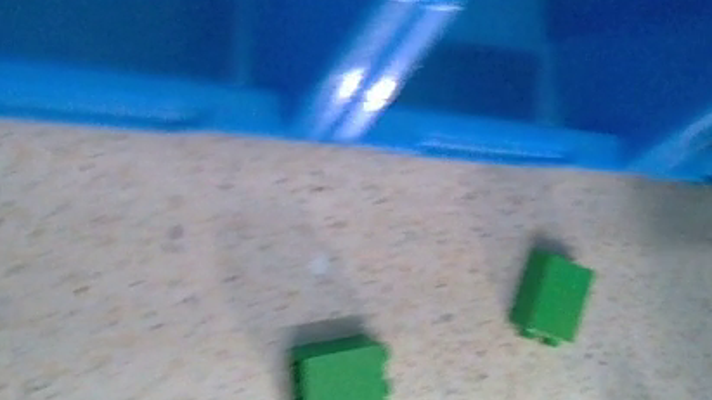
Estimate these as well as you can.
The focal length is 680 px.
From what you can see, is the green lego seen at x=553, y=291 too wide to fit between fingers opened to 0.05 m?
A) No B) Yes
A)

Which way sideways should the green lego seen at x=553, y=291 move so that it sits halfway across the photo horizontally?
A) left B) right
A)

